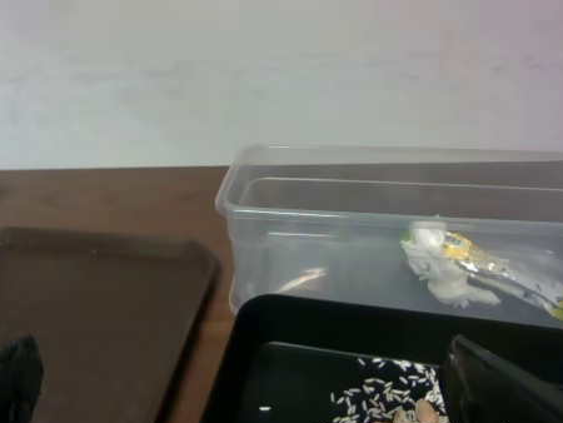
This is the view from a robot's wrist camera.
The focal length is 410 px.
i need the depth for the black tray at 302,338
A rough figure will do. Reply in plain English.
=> The camera sees the black tray at 302,338 at a depth of 31 centimetres.
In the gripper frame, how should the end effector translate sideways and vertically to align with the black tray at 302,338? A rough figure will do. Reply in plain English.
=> In the gripper's frame, pointing the fingers straight at the black tray at 302,338 calls for a shift of 5 centimetres to the right and 14 centimetres down.
